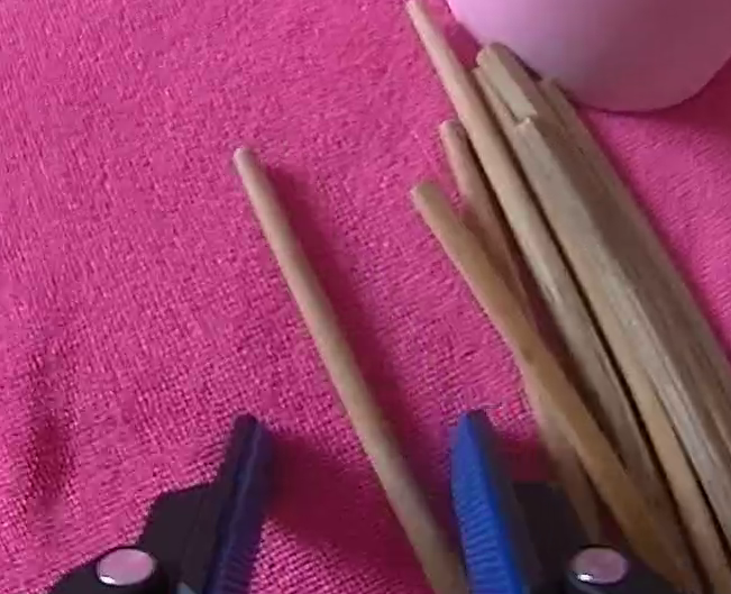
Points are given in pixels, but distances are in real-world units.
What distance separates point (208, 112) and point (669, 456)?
11.8 cm

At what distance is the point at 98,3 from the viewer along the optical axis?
148mm

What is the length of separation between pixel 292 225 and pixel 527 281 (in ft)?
0.157

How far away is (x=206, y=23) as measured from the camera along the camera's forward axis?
148 millimetres

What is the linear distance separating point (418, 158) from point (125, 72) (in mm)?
69

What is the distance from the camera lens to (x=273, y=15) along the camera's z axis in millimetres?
149

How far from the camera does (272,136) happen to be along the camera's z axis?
141mm

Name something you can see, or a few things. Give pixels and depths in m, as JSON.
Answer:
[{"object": "loose chopsticks", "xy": [587, 286], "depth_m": 0.130}]

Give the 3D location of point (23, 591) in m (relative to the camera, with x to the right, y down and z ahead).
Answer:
(-0.066, 0.058, 0.114)

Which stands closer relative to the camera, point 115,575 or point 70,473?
point 115,575

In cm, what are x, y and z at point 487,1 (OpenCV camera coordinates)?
(2.7, -6.3, 13.8)

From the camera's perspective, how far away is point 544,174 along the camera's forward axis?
133 millimetres

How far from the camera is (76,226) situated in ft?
0.438

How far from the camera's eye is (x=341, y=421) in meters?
0.126

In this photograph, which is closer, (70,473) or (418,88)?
(70,473)

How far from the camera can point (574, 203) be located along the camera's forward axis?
13.0 cm

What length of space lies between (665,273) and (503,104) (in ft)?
0.161
